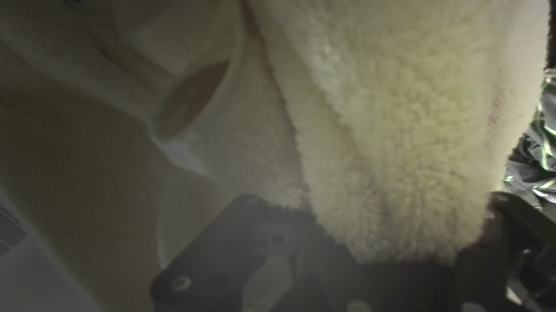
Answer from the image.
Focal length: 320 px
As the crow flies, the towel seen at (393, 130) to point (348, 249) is 4 cm.
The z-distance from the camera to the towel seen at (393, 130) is 9 cm.
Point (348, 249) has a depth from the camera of 9 cm.
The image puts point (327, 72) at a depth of 9 cm.
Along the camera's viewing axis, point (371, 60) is 8 cm out.
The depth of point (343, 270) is 8 cm.
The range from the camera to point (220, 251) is 10 cm.
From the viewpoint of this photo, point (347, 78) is 9 cm away.
